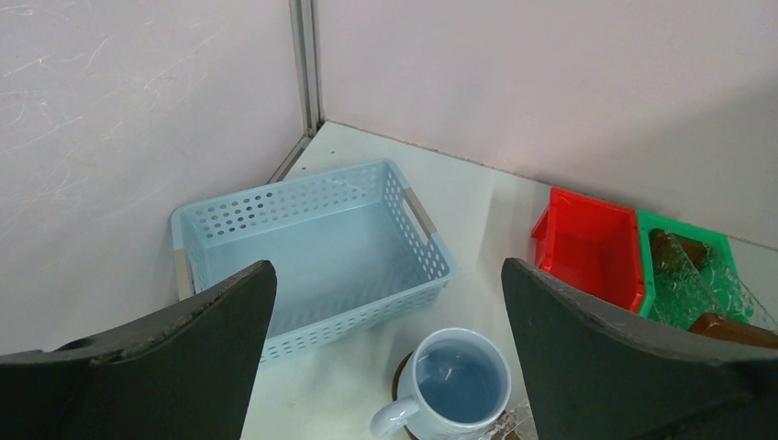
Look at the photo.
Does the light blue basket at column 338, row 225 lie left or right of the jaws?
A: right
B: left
B: left

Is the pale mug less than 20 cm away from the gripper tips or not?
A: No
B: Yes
A: No

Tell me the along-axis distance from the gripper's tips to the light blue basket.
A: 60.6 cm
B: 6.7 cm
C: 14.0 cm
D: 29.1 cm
D: 29.1 cm

